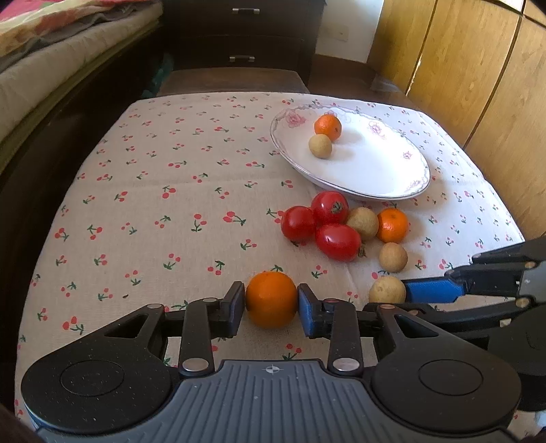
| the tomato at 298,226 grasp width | 2.7 centimeters. |
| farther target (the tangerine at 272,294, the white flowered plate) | The white flowered plate. |
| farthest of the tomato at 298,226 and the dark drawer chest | The dark drawer chest. |
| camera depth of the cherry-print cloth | 20.8 centimeters. |
